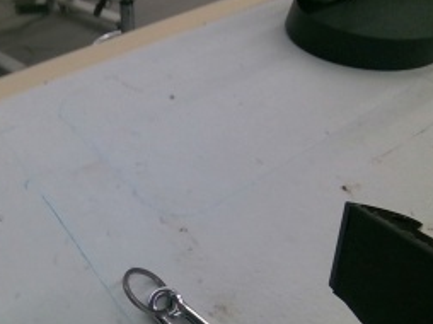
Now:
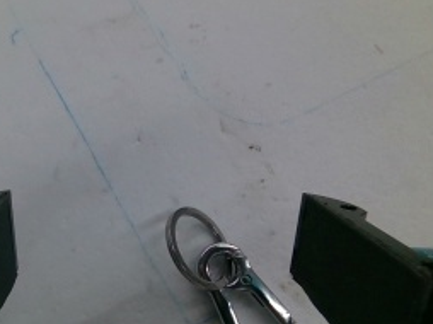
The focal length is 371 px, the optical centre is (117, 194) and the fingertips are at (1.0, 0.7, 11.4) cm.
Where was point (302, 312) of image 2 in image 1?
out of view
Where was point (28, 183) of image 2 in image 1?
[36, 268]
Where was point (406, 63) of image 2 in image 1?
[279, 167]
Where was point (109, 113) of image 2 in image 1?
[88, 221]
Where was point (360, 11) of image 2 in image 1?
[244, 141]
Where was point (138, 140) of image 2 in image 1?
[107, 235]
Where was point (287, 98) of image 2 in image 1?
[202, 197]
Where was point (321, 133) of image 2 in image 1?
[227, 216]
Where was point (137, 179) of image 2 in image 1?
[107, 258]
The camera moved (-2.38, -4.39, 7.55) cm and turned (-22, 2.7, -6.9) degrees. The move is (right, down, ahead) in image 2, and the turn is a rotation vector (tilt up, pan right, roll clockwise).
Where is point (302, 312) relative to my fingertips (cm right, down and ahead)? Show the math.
Same point in image 1: out of view, so can't triangulate
Depth by eye ≈ 13.3 cm
Right of the camera = (x - centre x) × depth / focal length = (302 - 117) × 13.3 / 371 = 6.6 cm
Down from the camera = (y - centre y) × depth / focal length = (312 - 194) × 13.3 / 371 = 4.2 cm
From the fingertips = (right, down, depth) - fingertips = (6.6, 4.2, 13.3) - (1.0, 0.7, 11.4) = (5.6, 3.5, 1.9) cm
Between the fingers? no
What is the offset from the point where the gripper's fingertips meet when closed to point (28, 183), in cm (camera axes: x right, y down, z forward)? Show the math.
Same point in image 1: (36, 268)
Lens distortion: small
Corrected for the turn = (36, 268) rotated by (22, -2.7, 6.9) degrees = (17, 112)
Disparity in y = 112 - 183 = -71 px
Pixels from centre = 112 - 194 = -82 px
Depth = (focal length × move down - pixels from centre × move ahead) / disparity = (371 × (-4.39) - (-82) × 7.55) / (-71) = (-1628.69 - (-619.1)) / (-71) = -1009.59 / (-71) = 14.2 cm
Right of the camera = (x - centre x) × depth / focal length = (28 - 117) × 14.2 / 371 = -3.4 cm
Down from the camera = (y - centre y) × depth / focal length = (183 - 194) × 14.2 / 371 = -0.4 cm
From the fingertips = (right, down, depth) - fingertips = (-3.4, -0.4, 14.2) - (1.0, 0.7, 11.4) = (-4.4, -1.1, 2.8) cm
Between the fingers? no
